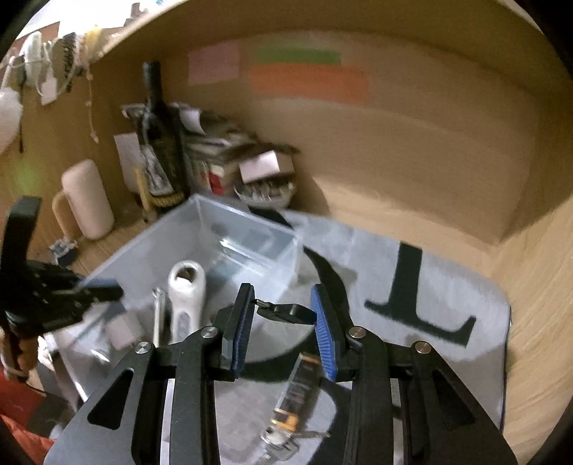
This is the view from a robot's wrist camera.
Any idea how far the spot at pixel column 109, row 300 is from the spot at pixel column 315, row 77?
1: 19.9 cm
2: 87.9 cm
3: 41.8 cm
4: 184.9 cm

3

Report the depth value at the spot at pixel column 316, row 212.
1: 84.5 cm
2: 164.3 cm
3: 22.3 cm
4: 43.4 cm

4

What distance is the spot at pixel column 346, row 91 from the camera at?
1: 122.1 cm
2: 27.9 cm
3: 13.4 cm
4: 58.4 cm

2

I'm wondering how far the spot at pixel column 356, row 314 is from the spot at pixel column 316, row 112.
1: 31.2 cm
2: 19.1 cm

1

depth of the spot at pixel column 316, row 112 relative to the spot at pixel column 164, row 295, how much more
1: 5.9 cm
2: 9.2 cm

2

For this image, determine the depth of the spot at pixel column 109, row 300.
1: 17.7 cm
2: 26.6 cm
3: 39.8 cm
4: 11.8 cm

1

